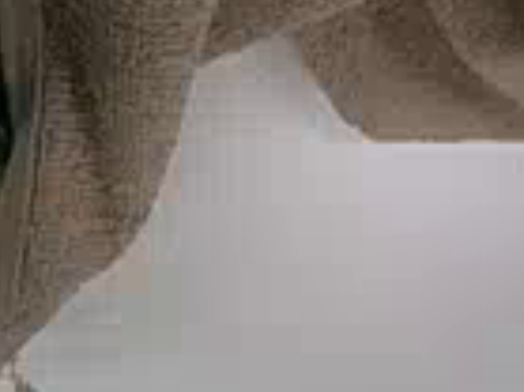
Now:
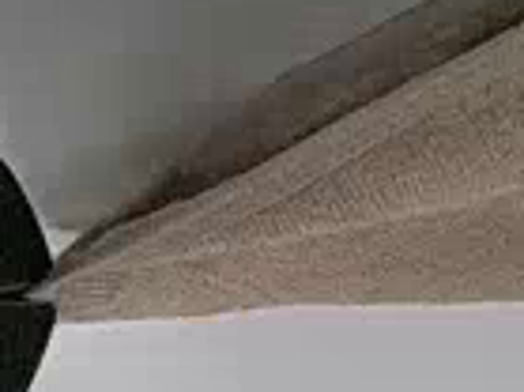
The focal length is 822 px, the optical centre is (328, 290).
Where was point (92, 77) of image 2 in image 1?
out of view
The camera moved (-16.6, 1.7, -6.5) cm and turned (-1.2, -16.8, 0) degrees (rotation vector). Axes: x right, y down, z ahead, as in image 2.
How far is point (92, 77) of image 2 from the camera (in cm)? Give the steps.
Same point in image 1: out of view, so can't triangulate
Depth by eye: about 24.1 cm
